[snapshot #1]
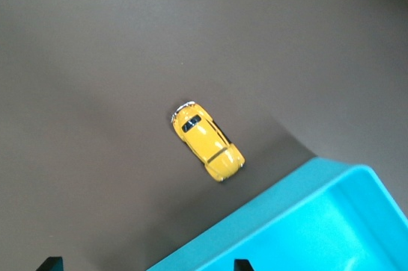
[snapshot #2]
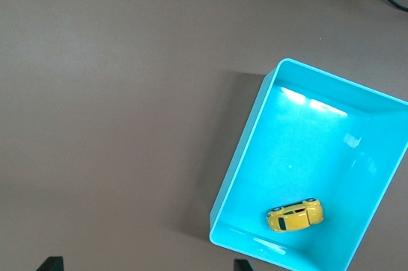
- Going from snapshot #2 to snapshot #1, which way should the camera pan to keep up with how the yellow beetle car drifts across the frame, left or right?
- left
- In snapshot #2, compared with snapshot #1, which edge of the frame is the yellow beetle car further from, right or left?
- left
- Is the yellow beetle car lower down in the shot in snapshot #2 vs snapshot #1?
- yes
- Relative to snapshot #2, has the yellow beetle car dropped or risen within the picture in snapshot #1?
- risen
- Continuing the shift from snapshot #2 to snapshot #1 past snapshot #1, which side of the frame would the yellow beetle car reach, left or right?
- left
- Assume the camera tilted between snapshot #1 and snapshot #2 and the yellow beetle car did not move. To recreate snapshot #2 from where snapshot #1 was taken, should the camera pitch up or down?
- up
